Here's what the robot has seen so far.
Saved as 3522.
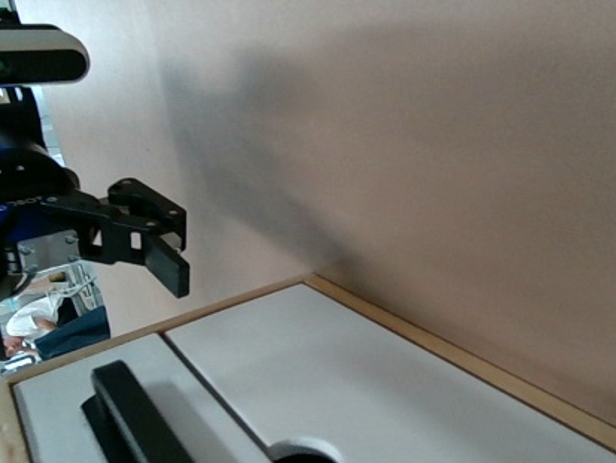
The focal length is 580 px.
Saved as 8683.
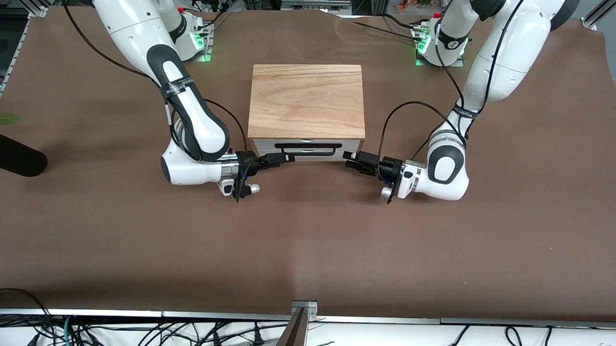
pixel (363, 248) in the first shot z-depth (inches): 13.2
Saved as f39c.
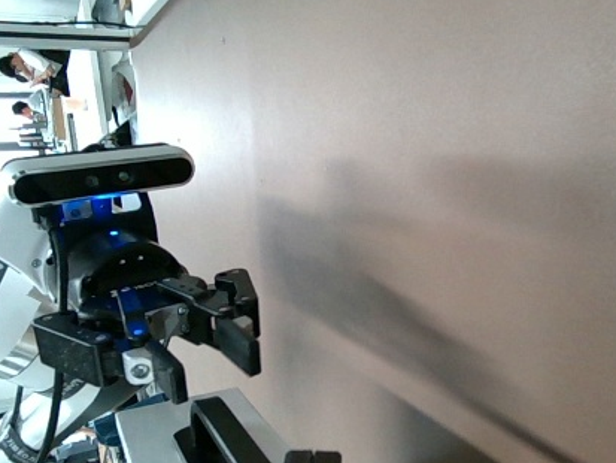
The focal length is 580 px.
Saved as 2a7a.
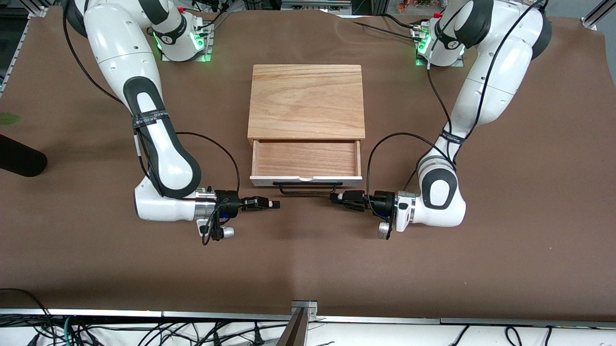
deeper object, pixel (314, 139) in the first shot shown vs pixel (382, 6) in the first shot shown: pixel (314, 139) in the first shot shown
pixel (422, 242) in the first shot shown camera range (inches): 11.3
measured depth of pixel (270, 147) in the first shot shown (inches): 16.0
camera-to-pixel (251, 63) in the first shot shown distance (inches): 15.7
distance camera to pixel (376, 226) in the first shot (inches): 12.6
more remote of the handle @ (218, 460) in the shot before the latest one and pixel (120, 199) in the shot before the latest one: pixel (120, 199) in the shot before the latest one
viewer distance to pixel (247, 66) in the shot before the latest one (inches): 24.3
